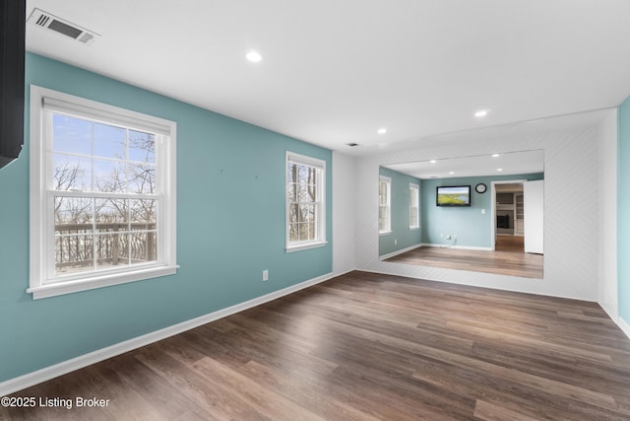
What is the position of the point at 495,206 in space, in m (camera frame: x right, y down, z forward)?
(4.16, -0.09, 6.61)

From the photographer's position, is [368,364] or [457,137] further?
[457,137]

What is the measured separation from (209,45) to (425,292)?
4.17m

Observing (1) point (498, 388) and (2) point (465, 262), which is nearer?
(1) point (498, 388)

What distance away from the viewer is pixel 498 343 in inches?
107

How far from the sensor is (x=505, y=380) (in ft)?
6.94

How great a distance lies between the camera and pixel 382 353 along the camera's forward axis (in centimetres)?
253

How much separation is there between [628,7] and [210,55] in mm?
2629

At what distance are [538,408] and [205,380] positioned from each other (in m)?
2.25

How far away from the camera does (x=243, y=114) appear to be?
3.45 meters

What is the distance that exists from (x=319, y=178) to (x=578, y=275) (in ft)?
13.2

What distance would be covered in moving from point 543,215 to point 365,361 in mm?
3610

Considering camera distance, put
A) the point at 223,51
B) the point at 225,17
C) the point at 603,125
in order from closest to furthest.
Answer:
the point at 225,17, the point at 223,51, the point at 603,125

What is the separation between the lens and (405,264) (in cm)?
548

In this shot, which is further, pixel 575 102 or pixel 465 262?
pixel 465 262

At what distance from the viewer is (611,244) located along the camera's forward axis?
336cm

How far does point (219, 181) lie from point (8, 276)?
1875 millimetres

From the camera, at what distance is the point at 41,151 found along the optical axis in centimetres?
216

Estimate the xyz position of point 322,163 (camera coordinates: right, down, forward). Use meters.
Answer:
(0.13, -0.84, 5.09)

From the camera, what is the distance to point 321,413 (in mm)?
1782

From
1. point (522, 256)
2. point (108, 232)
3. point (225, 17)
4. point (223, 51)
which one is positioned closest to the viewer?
point (225, 17)

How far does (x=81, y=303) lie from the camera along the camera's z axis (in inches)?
91.2

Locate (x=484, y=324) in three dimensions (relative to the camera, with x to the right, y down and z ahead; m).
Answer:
(1.86, 1.25, 3.15)
